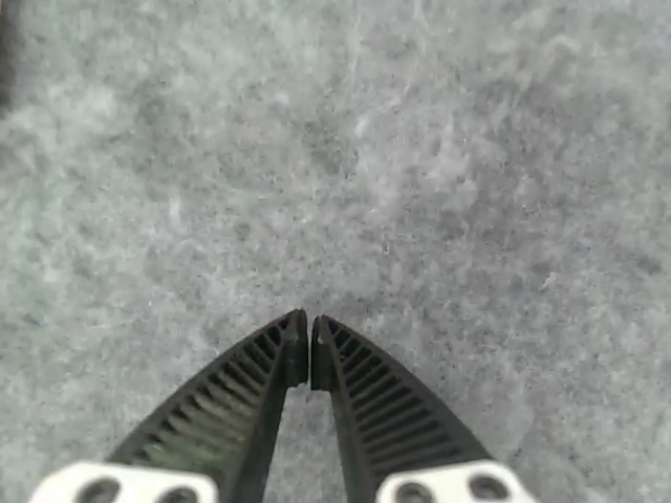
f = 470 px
- How far away from the viewer does the spot at pixel (509, 362) sit? Tell me briefly.
- It's about 14.1 centimetres away.
- Please tell me the depth of the spot at pixel (311, 153) as seen from the camera. Tell me briefly.
- I'd estimate 13.9 centimetres.
- What depth would a depth sensor at the camera report for the spot at pixel (311, 488)? Tell me briefly.
- I'd say 13.1 centimetres.
- How far is the spot at pixel (633, 333) to the spot at pixel (311, 488)? Tell me briefly.
- About 10.7 centimetres, straight-line.
- Guess how far the spot at pixel (398, 162) is from the lens. Tell me briefly.
- 14.2 centimetres or so.
- Measure the straight-line distance from the spot at pixel (33, 384) to the spot at pixel (311, 153). Tell me briefly.
- Best guess: 9.8 centimetres.
